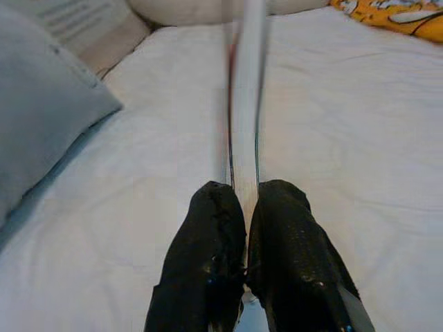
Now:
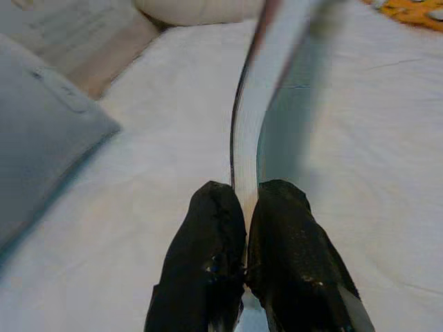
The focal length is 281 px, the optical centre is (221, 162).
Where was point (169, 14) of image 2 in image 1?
[160, 14]
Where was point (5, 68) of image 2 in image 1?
[32, 42]
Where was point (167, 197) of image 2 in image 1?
[173, 153]
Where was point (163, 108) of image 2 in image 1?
[161, 90]
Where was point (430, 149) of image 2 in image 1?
[386, 116]
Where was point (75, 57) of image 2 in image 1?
[76, 46]
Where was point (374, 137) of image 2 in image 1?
[343, 109]
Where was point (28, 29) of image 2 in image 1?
[37, 17]
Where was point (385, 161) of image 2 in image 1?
[351, 125]
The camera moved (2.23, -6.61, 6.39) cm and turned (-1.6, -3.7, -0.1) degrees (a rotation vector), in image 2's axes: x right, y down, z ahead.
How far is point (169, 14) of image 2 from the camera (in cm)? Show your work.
Match in image 1: (160, 14)
Lens distortion: small
With the camera's turn undone = (160, 14) rotated by (1.6, 3.7, 0.1) degrees = (178, 6)
Disparity in x = 178 - 169 = 9 px, too small to triangulate
Estimated depth: about 98.3 cm
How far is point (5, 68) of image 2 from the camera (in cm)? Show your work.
Match in image 1: (32, 42)
Lens distortion: small
With the camera's turn undone = (32, 42) rotated by (1.6, 3.7, 0.1) degrees = (55, 37)
Disparity in x = 55 - 5 = 50 px
Pixels from centre = 55 - 221 = -166 px
Depth = (focal length * move right - pixels from centre * move ahead) / disparity = (281 * 2.23 - (-166) * 6.39) / 50 = (626.63 - (-1060.74)) / 50 = 1687.37 / 50 = 33.7 cm
